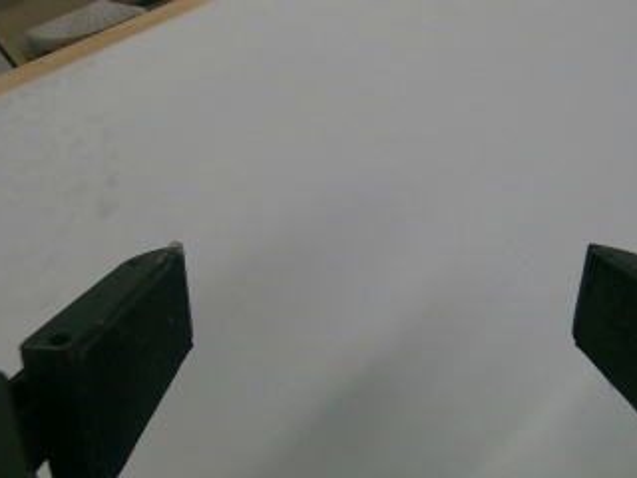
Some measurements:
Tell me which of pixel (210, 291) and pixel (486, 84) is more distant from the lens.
pixel (486, 84)
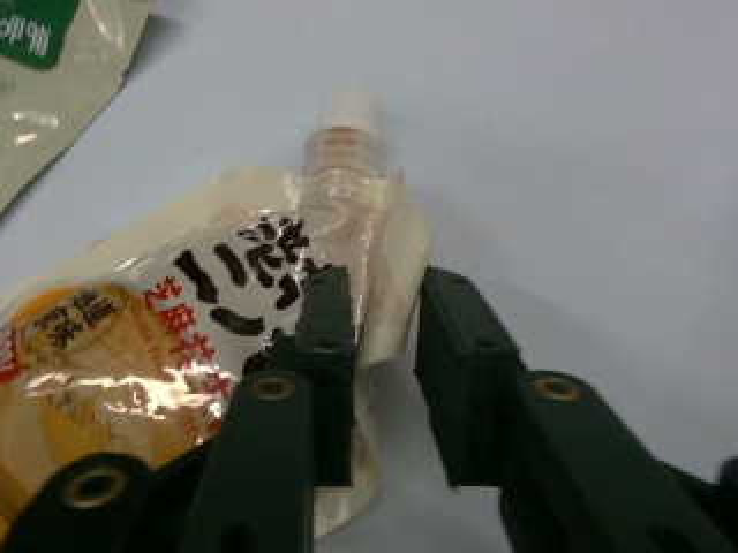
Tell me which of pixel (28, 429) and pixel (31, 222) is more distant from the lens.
pixel (31, 222)
